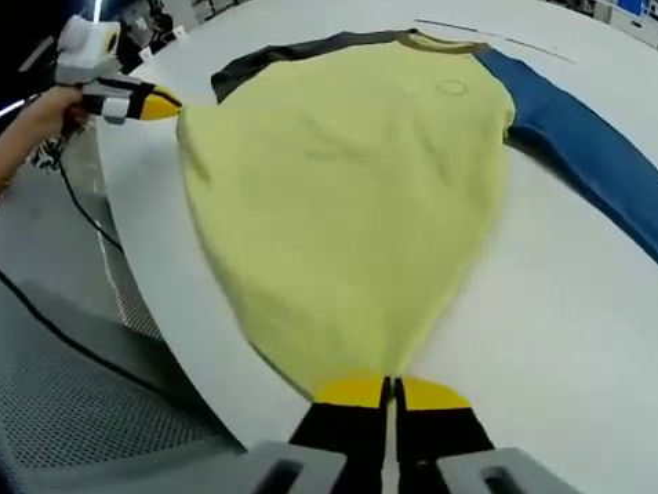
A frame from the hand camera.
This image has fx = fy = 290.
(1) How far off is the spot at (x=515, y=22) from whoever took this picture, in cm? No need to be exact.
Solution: 35 cm
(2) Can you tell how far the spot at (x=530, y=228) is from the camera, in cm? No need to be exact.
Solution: 15 cm
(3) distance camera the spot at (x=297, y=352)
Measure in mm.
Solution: 151 mm
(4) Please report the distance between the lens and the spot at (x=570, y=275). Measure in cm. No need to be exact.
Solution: 13 cm
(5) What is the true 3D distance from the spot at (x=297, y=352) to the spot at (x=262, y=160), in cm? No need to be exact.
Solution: 17 cm
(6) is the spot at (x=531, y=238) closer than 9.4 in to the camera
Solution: Yes
